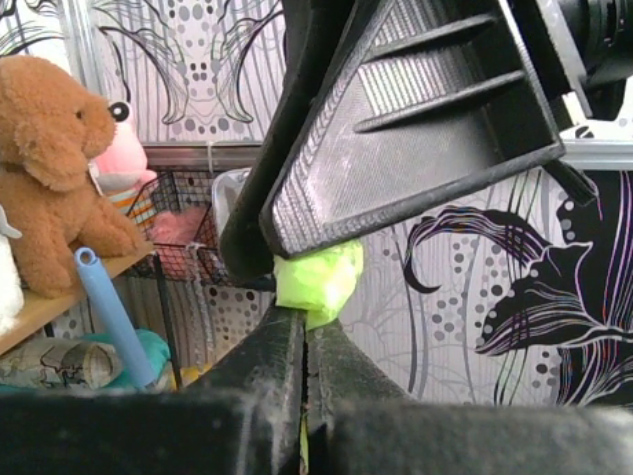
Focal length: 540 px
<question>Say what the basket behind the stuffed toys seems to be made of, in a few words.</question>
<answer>black metal wire</answer>
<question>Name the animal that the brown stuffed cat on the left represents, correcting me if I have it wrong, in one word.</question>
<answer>dog</answer>
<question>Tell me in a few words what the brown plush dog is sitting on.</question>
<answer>a wooden shelf</answer>
